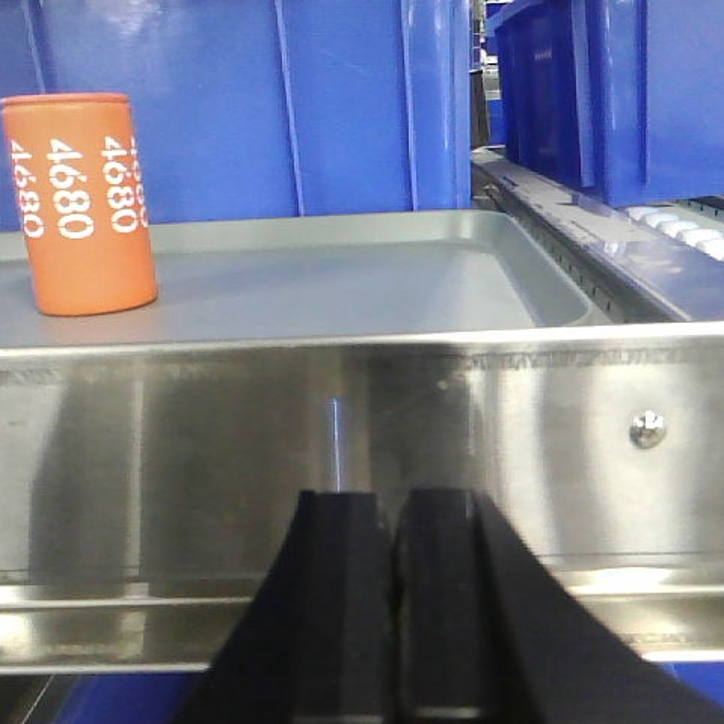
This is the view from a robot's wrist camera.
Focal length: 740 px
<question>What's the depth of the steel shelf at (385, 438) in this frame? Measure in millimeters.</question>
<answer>202</answer>
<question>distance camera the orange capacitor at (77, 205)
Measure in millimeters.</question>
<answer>278</answer>
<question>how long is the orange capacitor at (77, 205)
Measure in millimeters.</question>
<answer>82</answer>
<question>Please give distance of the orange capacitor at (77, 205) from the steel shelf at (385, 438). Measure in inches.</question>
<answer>6.2</answer>
